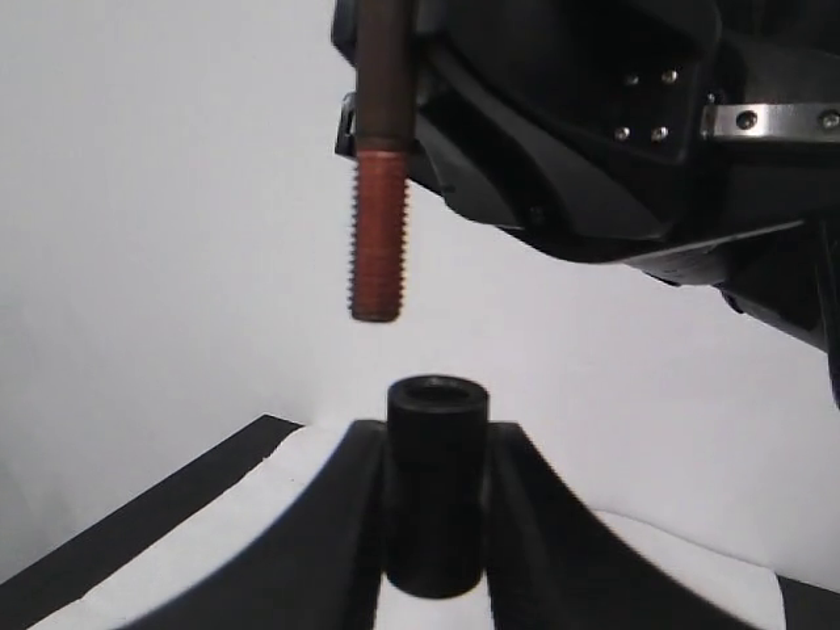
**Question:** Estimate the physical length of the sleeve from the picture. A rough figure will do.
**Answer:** Around 3 cm.

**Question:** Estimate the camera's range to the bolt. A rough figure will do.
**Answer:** Around 9 cm.

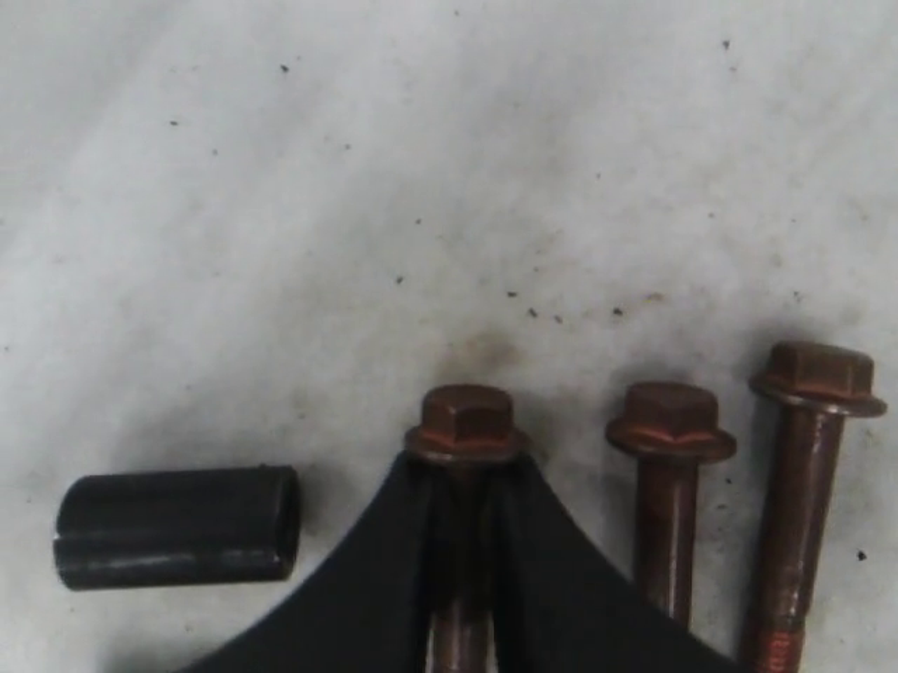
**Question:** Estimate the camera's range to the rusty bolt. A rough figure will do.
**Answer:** Around 10 cm.

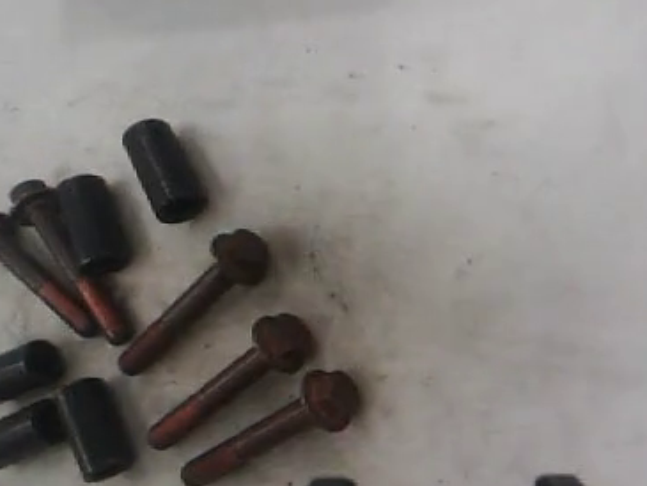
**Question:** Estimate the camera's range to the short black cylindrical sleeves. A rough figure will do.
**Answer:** Around 30 cm.

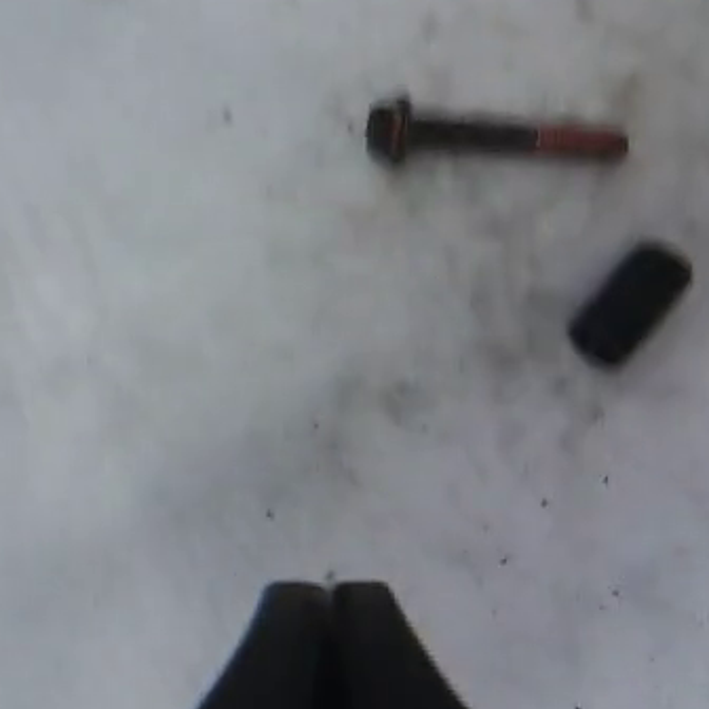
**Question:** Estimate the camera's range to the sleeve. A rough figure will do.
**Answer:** Around 28 cm.

